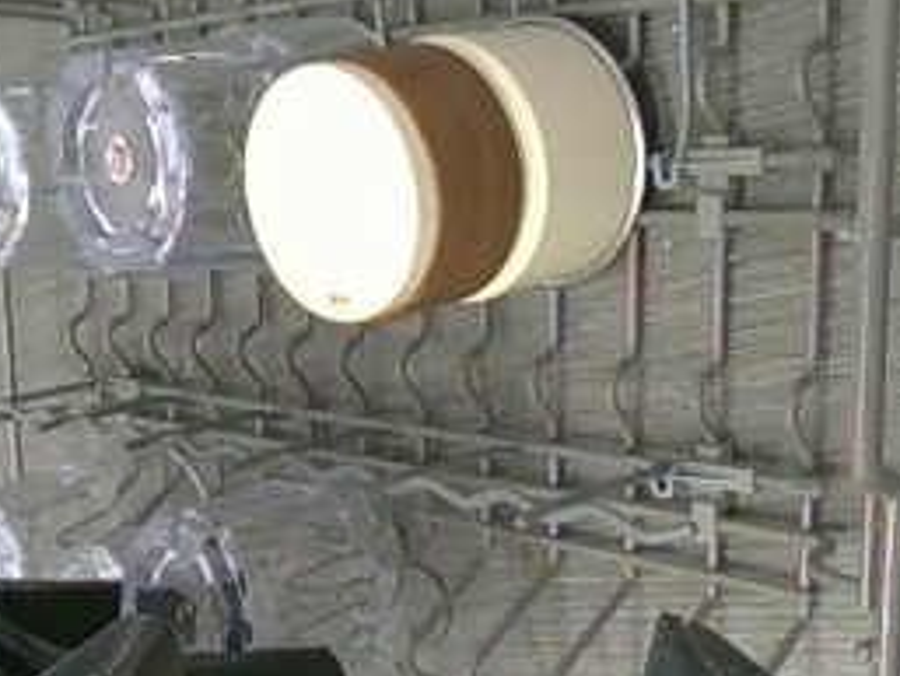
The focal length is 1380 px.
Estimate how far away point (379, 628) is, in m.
0.485
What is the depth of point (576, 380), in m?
0.417
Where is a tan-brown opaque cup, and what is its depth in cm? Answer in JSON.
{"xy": [383, 152], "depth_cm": 32.5}
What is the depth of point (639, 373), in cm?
40.0
